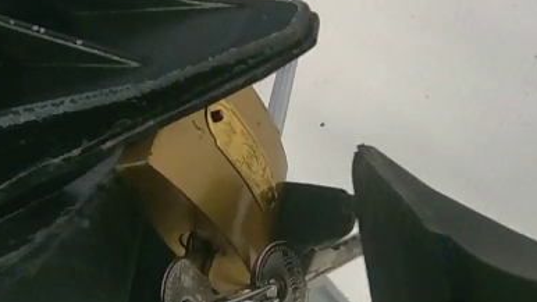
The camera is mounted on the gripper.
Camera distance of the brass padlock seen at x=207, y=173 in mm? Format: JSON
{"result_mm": 123}
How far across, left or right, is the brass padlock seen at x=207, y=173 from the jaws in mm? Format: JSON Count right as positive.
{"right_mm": -9}
